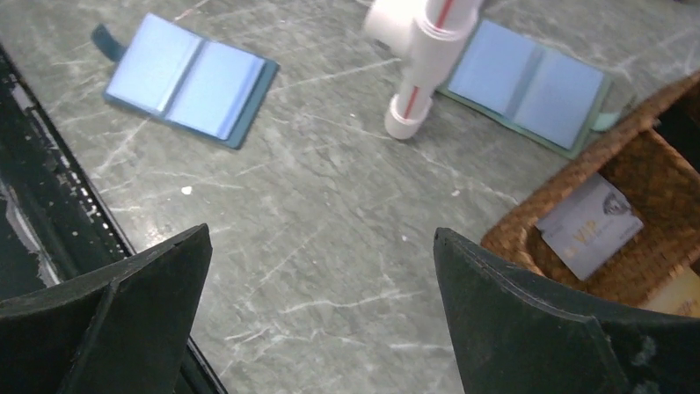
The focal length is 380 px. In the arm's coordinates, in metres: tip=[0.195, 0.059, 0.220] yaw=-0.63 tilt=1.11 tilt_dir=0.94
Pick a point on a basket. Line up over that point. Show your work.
Basket: pixel (630, 156)
Where the gripper would land: (332, 265)
Error right in the image ≈ 0.264 m
Error up in the image ≈ 0.091 m
Image right, in the arm's axes = (cos(yaw), sin(yaw)) = (cos(-0.63), sin(-0.63)) = (0.808, -0.589)
Image up, in the arm's axes = (-sin(yaw), cos(yaw)) = (0.589, 0.808)
Move = error right * image right + error up * image up = 0.264 * (0.808, -0.589) + 0.091 * (0.589, 0.808) = (0.267, -0.082) m
Goal = tip + move = (0.195, 0.059) + (0.267, -0.082) = (0.462, -0.023) m
Distance to move = sqrt(0.267^2 + (-0.082)^2) = 0.279 m
Lined up before moving (within 0.02 m)? 0.279 >= 0.02, so no
